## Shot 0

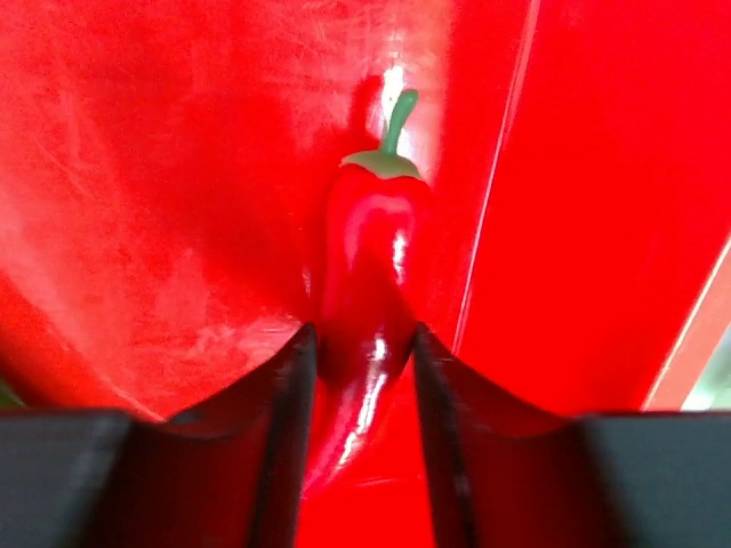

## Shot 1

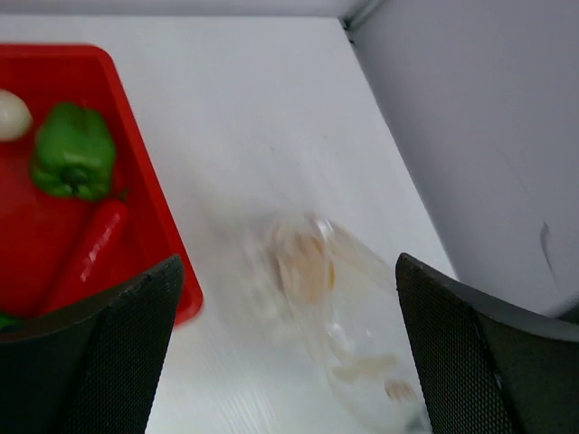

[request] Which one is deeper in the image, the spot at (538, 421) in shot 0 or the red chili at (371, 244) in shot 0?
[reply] red chili at (371, 244) in shot 0
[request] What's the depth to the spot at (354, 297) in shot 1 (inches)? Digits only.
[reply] 21.9
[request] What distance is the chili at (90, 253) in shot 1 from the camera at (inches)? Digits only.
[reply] 13.8
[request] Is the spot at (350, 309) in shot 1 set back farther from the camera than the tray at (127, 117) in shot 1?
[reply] yes
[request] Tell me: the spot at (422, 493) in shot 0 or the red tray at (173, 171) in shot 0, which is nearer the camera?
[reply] red tray at (173, 171) in shot 0
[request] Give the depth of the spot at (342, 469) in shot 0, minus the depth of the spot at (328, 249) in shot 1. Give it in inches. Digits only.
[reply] -15.4
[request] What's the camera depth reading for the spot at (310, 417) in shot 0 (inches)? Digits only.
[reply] 5.1
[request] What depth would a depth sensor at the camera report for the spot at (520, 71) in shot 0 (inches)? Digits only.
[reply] 5.0
